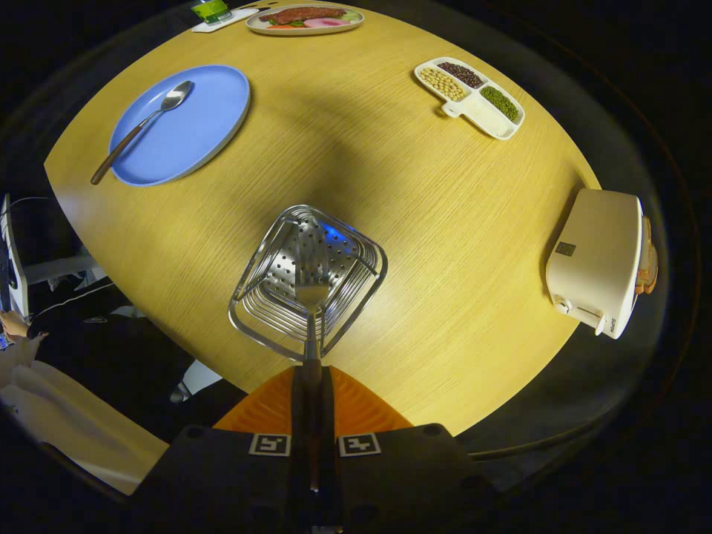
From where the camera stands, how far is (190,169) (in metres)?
0.18

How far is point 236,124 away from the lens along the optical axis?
0.18 m

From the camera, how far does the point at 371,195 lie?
0.24 metres

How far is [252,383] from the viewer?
0.824 feet

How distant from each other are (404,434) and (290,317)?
19.3 cm

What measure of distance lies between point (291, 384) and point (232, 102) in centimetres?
31.5

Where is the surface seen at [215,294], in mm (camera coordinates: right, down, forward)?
(-150, 34, 228)

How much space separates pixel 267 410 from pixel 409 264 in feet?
0.70

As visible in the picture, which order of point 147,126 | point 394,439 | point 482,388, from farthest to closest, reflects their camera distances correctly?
point 482,388
point 147,126
point 394,439

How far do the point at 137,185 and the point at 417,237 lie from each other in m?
0.32

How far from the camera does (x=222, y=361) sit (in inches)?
9.47

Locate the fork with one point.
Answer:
[311, 297]

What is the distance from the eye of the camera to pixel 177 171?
0.637ft

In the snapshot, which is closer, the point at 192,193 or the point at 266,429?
the point at 266,429

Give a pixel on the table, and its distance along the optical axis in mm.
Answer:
(428,245), 258 mm

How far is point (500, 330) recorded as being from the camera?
0.30 meters

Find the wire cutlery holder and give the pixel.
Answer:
[354,297]

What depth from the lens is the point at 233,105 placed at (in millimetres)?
188

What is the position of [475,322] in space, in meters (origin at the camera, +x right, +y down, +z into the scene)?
(0.159, 0.079, 0.285)
